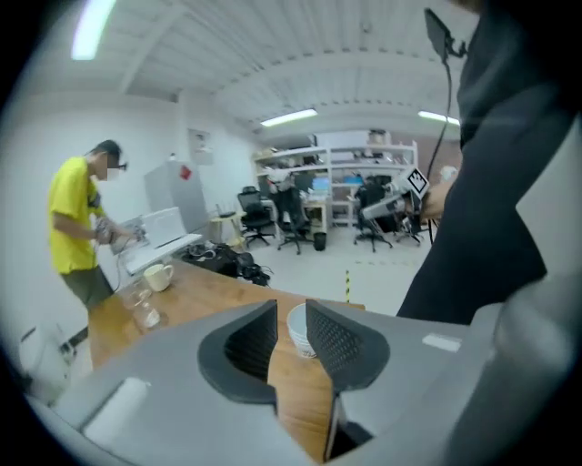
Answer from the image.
Q1. Estimate the camera's range to the spot at [217, 186].
(A) 227 cm
(B) 1034 cm
(C) 484 cm
A1. (A)

Q2. I want to know how far the cup seen at [297, 329] is from the camera.
(A) 9 cm
(B) 15 cm
(C) 24 cm
(D) 5 cm
A2. (C)

Q3. Distance between the cup seen at [297, 329] and the spot at [240, 282] please
(A) 221 cm
(B) 32 cm
(C) 116 cm
(D) 61 cm
A3. (B)

Q4. If I'm looking through this camera, how far away is the spot at [262, 223]?
(A) 415 cm
(B) 256 cm
A4. (B)

Q5. Is the spot at [240, 282] or the spot at [407, 214] the nearer one?
(A) the spot at [240, 282]
(B) the spot at [407, 214]
A5. (B)

